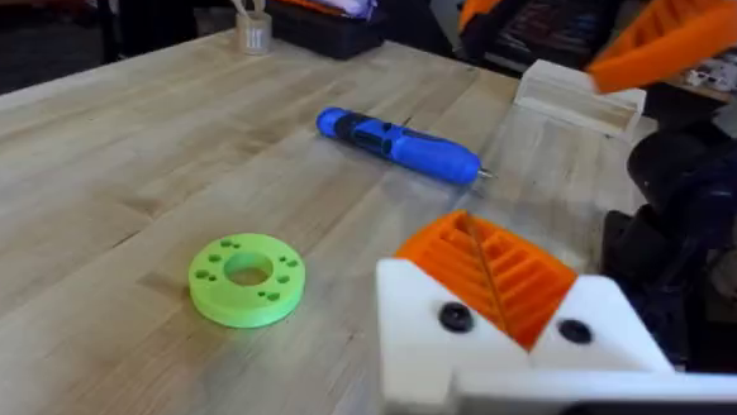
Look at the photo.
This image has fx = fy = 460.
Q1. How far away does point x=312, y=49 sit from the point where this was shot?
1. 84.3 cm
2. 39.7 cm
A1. 1. 84.3 cm

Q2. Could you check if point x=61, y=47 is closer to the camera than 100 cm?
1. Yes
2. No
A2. 2. No

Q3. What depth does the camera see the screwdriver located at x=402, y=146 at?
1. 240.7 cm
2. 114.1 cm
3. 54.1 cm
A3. 3. 54.1 cm

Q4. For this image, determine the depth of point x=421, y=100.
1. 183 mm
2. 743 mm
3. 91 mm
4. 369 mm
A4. 2. 743 mm

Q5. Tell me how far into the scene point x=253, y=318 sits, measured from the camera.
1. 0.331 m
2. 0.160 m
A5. 1. 0.331 m

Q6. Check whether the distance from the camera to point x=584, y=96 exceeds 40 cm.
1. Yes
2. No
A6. 1. Yes

